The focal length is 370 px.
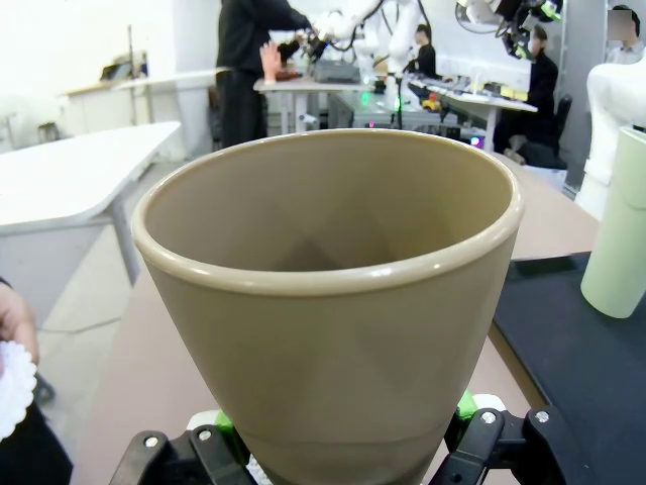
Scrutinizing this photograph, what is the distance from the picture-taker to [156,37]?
2783 mm

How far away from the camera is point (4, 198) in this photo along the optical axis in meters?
0.527

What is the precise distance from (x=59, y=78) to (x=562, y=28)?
5897mm

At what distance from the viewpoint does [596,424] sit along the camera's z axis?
0.172 m

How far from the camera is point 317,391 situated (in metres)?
0.061

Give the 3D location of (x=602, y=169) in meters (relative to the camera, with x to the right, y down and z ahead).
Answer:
(0.543, -0.152, 0.556)

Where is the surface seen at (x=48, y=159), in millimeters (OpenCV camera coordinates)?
(-680, -221, 724)

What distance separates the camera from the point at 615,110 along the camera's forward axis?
49.7 centimetres

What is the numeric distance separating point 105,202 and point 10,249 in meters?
2.397

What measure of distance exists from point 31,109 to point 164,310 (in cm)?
575.8

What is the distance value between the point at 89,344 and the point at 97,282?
486 mm

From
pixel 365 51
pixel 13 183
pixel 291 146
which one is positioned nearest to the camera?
pixel 291 146

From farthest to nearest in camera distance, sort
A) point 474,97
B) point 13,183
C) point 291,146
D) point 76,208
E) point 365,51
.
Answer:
point 365,51
point 474,97
point 13,183
point 76,208
point 291,146

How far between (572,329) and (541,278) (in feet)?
0.234

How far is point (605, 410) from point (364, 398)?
23.4 cm

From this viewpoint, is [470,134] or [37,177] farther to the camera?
[470,134]

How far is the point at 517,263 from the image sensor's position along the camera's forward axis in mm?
329

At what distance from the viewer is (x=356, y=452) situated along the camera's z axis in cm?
7.5

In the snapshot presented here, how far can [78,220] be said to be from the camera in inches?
18.25

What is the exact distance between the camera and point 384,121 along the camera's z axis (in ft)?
6.279

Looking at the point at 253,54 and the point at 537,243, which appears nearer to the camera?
the point at 537,243

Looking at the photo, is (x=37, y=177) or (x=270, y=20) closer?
(x=37, y=177)

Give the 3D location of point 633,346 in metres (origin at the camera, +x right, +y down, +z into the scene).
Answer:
(0.268, 0.084, 0.226)
